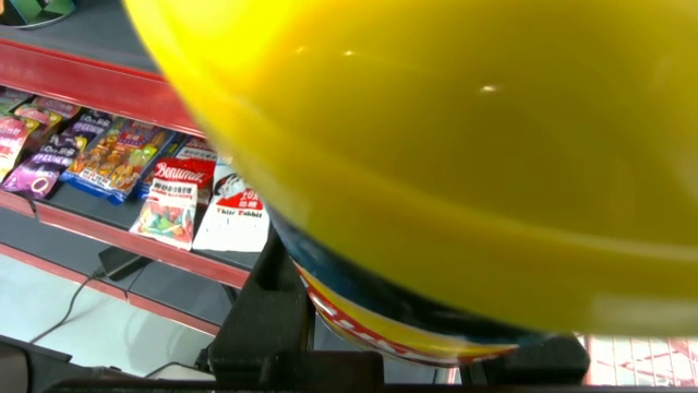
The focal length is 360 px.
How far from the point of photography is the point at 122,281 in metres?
1.032

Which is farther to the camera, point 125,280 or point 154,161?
point 125,280

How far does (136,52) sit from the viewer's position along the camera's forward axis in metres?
0.266

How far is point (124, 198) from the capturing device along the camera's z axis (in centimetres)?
66.9

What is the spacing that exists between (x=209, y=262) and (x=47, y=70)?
402 millimetres

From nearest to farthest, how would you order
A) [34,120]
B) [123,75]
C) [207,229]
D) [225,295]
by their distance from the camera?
[123,75]
[207,229]
[34,120]
[225,295]

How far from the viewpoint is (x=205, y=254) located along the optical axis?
24.76 inches

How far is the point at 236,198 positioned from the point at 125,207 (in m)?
0.224

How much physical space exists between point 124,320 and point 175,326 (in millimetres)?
164

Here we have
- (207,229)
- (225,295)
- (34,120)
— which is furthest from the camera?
(225,295)

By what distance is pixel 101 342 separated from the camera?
1.060 m

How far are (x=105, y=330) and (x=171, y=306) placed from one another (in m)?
0.270

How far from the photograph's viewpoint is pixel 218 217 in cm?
63.2

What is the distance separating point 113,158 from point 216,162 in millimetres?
213

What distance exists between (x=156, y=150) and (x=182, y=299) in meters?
0.476

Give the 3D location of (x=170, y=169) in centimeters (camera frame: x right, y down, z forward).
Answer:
(-33.1, -5.4, 67.5)

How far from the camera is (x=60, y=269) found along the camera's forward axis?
40.56 inches

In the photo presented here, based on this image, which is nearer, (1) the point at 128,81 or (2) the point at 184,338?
(1) the point at 128,81

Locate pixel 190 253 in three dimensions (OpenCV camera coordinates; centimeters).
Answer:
(-27.5, 9.8, 63.2)

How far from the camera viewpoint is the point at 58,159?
73.4 centimetres

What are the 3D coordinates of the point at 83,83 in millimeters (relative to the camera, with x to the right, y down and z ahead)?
(-207, -91, 282)

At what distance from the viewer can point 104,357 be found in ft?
3.429

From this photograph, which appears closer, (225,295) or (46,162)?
(46,162)
